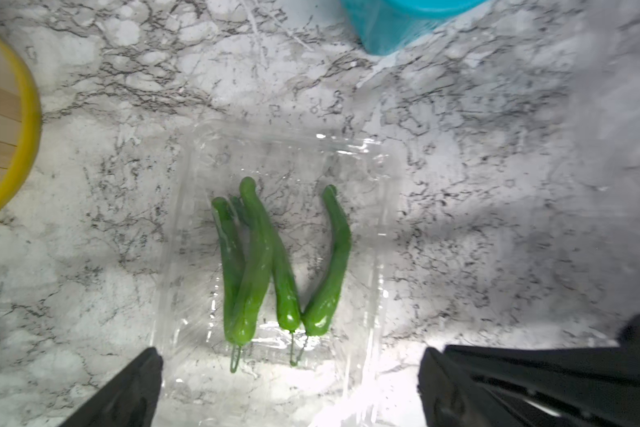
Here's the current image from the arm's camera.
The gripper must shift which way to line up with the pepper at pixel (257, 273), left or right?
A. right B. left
B. left

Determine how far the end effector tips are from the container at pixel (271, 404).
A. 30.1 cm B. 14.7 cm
B. 14.7 cm

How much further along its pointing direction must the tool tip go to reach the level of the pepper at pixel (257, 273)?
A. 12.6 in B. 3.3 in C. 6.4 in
B. 3.3 in

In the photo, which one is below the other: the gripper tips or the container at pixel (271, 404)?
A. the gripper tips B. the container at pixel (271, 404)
B. the container at pixel (271, 404)

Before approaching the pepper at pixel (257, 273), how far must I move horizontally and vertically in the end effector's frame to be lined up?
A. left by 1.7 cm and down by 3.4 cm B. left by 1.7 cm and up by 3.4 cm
A. left by 1.7 cm and down by 3.4 cm

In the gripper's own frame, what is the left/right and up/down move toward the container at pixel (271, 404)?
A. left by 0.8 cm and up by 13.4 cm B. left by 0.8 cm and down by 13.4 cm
B. left by 0.8 cm and down by 13.4 cm

